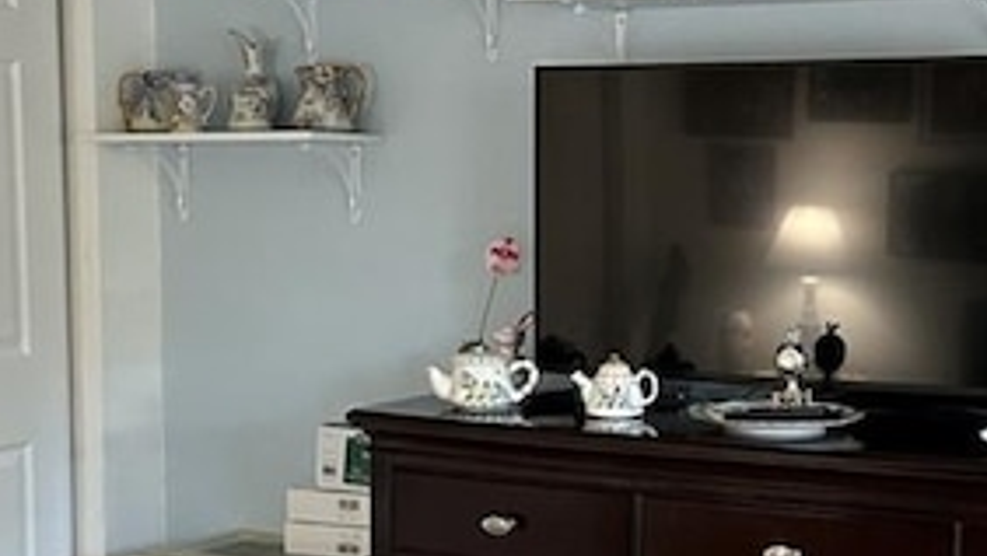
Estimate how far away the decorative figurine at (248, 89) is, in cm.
420.7
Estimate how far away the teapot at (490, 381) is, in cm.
362.7
